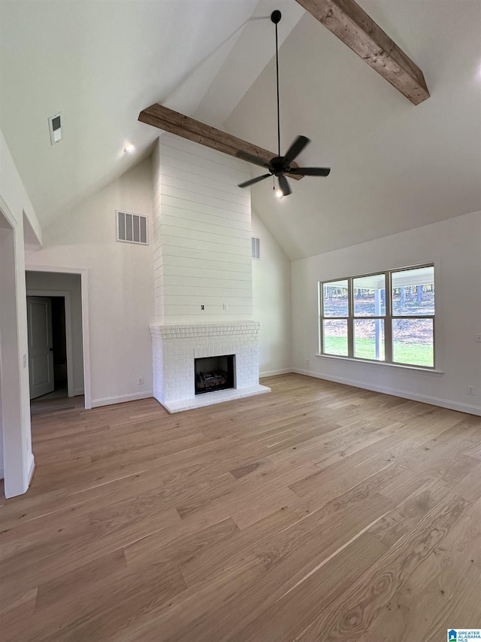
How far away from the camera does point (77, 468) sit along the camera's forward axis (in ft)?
8.35

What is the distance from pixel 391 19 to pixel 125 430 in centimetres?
549

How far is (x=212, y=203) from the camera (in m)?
4.82

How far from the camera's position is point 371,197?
169 inches

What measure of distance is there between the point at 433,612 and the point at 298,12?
5320 millimetres

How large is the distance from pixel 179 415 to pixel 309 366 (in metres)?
3.50

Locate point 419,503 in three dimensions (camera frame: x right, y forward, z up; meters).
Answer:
(1.40, 2.01, -1.42)

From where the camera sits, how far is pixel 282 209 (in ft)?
18.4

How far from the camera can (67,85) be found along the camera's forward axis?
1728 millimetres

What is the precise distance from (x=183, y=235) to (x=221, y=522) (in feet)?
13.3

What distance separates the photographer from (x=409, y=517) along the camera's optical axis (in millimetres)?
1865

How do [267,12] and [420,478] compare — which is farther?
[267,12]

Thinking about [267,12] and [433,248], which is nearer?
[267,12]

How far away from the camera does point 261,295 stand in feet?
20.3

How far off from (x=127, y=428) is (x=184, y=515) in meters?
1.87

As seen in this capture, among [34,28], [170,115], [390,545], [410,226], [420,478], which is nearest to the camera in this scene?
[34,28]

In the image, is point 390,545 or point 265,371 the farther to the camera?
point 265,371

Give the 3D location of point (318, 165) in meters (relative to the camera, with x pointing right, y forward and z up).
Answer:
(1.31, 4.34, 2.62)

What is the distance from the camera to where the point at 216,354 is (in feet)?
15.7

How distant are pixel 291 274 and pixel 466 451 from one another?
4836 millimetres

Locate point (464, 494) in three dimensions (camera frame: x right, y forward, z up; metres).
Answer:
(1.81, 2.08, -1.41)

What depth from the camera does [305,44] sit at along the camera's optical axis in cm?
319

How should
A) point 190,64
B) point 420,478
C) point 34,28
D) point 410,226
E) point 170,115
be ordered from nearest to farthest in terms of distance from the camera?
point 34,28 → point 420,478 → point 190,64 → point 170,115 → point 410,226
